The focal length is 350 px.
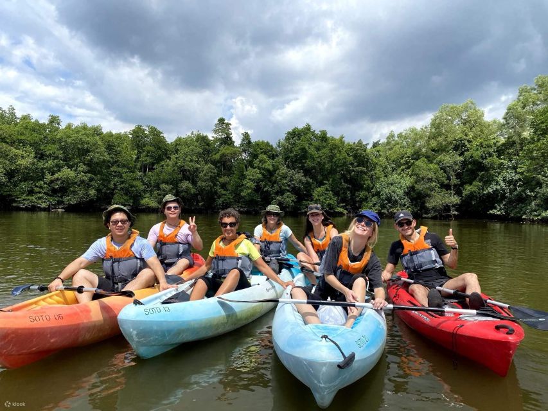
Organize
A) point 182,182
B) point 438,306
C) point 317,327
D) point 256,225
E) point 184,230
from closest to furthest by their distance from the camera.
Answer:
point 317,327 → point 438,306 → point 184,230 → point 256,225 → point 182,182

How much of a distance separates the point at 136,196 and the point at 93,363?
122 ft

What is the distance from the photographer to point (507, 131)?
32.5 metres

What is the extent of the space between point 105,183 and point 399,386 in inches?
1502

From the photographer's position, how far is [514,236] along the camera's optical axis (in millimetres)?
17469

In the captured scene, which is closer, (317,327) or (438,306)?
(317,327)

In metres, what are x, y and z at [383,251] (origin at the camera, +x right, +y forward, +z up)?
(3.74, 11.79, -1.56)

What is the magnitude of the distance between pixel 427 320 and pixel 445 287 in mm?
762

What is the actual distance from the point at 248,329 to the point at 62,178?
34.4 m

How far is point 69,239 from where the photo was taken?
42.8ft

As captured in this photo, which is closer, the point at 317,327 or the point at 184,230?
the point at 317,327

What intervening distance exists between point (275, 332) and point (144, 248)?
2.17 metres

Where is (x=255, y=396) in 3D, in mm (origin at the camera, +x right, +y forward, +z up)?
(-165, 3076, -1697)

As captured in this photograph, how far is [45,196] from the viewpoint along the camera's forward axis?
32438mm

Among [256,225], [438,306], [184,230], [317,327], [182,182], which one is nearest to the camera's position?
[317,327]

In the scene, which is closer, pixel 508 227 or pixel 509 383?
pixel 509 383

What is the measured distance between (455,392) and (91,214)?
31801 millimetres

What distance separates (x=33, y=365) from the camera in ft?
11.4

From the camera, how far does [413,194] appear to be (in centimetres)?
3534

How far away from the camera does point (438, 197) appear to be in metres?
32.5

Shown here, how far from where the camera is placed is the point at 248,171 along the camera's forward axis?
121 feet

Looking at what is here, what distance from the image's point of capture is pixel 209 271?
16.1 ft

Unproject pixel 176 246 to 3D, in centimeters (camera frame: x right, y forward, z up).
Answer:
(-162, 575, -69)
